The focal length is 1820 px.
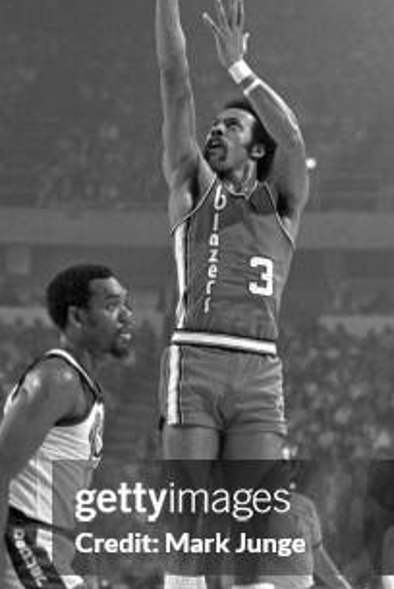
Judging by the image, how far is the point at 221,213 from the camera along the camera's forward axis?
280 inches

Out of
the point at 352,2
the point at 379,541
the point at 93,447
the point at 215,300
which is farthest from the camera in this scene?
the point at 352,2

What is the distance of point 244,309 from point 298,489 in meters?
3.62

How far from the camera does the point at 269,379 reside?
278 inches

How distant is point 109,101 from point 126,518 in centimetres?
1961

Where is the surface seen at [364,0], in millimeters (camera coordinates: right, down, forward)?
(3042, -5349, 33373)

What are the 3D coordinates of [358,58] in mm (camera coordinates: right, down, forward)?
(2879, -4208, 32695)

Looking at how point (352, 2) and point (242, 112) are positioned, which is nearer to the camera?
point (242, 112)

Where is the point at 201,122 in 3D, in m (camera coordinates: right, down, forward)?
(0.08, -2.89, 30.67)

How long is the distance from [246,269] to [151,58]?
2582 centimetres

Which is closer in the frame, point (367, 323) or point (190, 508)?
point (190, 508)

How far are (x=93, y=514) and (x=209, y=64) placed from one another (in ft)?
67.6

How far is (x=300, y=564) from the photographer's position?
25.9 feet

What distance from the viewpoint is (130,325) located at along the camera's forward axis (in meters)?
5.87

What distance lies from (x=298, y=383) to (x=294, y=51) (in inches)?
308

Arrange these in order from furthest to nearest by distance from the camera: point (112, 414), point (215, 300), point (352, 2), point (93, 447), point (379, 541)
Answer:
point (352, 2) > point (112, 414) > point (379, 541) > point (215, 300) > point (93, 447)

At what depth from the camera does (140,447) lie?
88.4 feet

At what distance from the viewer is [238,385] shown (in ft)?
22.8

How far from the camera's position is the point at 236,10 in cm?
710

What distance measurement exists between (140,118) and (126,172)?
1.58 metres

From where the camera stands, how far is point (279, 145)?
7.04m

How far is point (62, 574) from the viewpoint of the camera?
5.78m

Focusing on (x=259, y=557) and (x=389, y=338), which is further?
(x=389, y=338)
